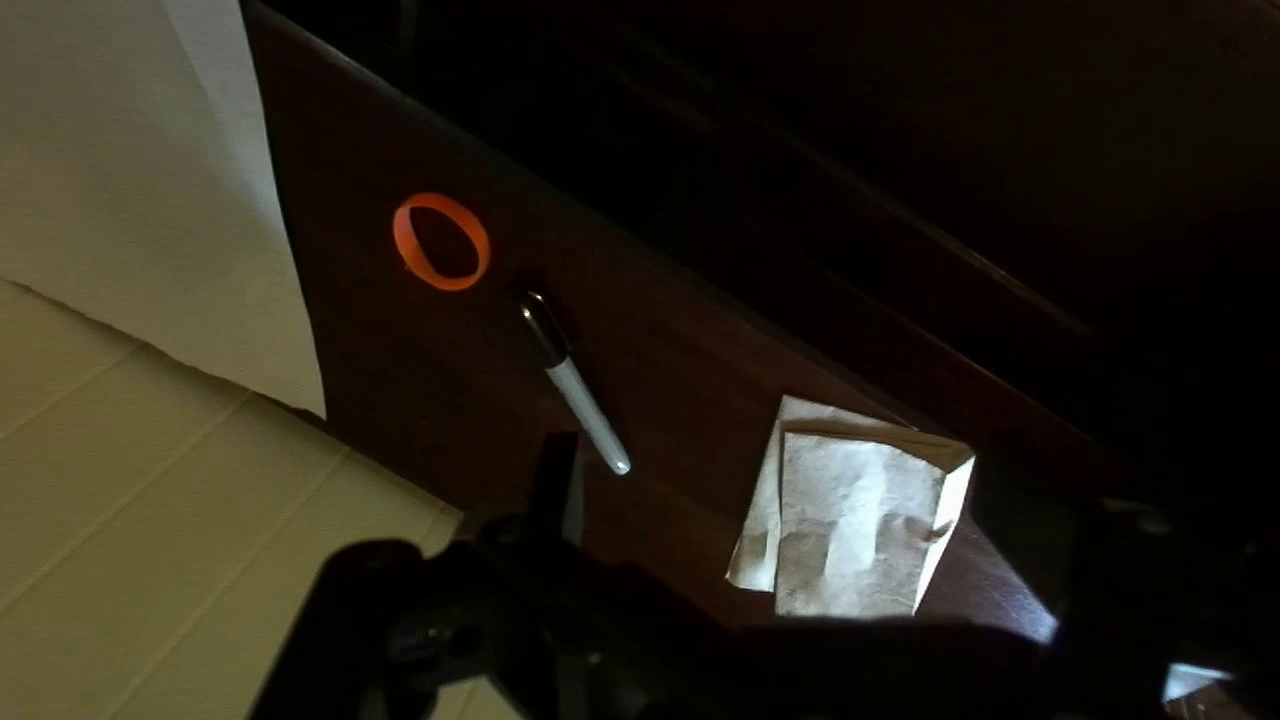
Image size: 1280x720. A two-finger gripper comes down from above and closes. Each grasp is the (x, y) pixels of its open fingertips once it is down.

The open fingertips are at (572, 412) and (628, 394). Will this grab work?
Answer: Yes

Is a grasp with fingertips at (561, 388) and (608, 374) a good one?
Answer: Yes

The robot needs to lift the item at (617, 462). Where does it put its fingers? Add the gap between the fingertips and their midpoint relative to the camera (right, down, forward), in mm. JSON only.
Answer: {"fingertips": [[535, 371], [638, 404]], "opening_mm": 65, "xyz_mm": [-33, 14, 431]}

